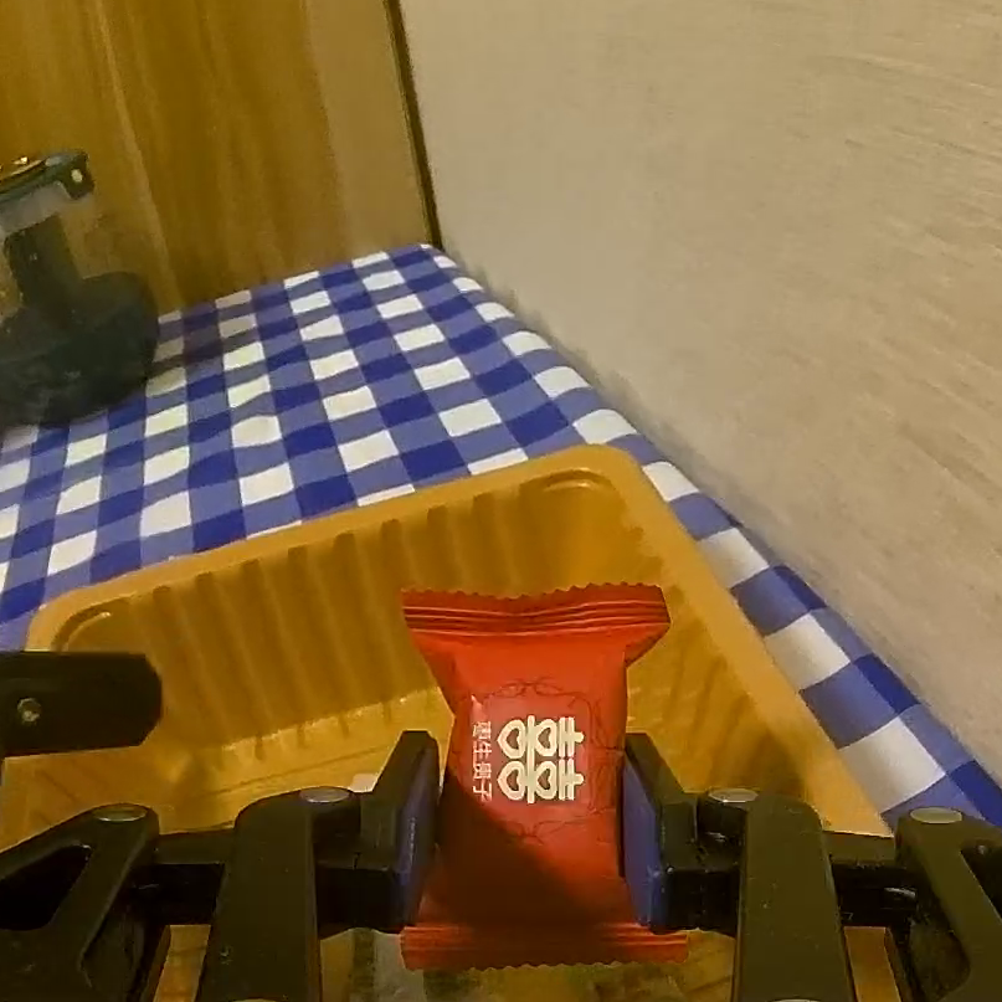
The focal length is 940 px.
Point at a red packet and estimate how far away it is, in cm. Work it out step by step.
Pixel: (529, 673)
Edge pixels: (532, 597), (544, 962)
Apparent size = √((544 − 532)² + (962 − 597)²) = 365 px
Physical size ≈ 5.5 cm
Depth = focal length × physical size ÷ apparent size = 940 × 5.5 ÷ 365 = 14.2 cm
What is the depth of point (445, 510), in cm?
30.6
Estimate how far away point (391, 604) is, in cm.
31.1
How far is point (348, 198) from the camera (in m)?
0.66
